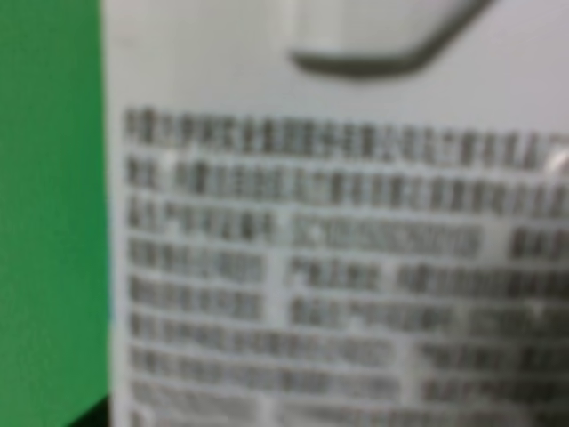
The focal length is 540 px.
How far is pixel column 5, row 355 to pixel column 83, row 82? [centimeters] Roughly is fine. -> 8 cm
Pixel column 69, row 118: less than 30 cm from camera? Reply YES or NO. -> YES
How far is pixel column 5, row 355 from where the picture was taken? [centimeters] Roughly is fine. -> 15 cm
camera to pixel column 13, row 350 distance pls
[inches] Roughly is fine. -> 6 in
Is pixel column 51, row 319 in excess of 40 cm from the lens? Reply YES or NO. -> NO
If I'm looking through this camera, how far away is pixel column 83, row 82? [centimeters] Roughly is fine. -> 16 cm
